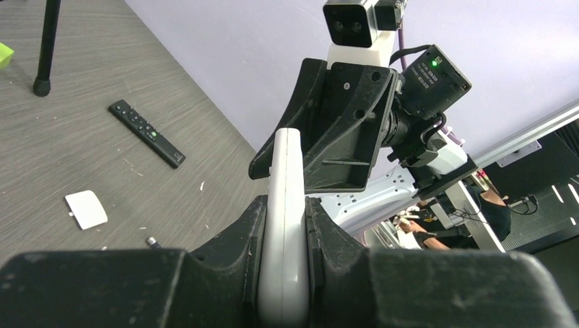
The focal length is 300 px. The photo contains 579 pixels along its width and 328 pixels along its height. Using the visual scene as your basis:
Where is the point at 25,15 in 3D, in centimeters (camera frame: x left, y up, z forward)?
(42.5, 24.1, 47.1)

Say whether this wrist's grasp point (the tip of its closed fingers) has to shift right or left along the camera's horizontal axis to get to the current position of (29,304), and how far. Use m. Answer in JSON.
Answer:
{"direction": "left", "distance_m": 0.024}

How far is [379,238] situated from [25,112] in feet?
3.57

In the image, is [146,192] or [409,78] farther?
[146,192]

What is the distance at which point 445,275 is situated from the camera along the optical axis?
0.03 metres

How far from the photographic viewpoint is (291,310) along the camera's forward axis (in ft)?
0.27

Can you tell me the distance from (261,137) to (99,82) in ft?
1.43

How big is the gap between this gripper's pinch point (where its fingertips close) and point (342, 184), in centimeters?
10.5

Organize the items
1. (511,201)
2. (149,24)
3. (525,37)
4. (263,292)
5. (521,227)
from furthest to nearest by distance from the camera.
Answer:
(521,227)
(511,201)
(149,24)
(525,37)
(263,292)

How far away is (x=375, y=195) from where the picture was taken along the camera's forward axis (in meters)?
0.57

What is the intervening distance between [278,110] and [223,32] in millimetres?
246

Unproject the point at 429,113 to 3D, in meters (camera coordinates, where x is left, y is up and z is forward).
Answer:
(-0.142, 0.053, 0.299)

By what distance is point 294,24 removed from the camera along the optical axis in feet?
2.41

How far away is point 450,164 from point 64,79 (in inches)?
25.78

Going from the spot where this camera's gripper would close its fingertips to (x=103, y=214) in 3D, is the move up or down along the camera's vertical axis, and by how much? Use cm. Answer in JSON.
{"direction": "down", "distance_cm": 4.7}

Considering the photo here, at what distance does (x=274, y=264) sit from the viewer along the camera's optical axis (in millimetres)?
93

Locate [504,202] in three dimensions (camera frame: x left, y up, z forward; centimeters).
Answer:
(-64.9, -11.4, 88.1)

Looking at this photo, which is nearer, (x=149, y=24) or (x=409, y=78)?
(x=409, y=78)

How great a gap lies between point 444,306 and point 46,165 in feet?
1.54

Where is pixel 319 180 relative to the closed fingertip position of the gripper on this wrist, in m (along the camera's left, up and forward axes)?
(-0.025, 0.007, 0.071)

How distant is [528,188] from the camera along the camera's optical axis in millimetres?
857

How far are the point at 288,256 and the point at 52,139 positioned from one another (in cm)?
44.1

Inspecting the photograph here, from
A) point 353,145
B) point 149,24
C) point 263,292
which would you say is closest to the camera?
point 263,292

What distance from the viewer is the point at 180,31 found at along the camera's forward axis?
0.77 m

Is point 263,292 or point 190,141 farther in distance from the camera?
point 190,141

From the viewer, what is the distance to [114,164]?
0.45 meters

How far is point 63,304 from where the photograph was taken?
0.100 feet
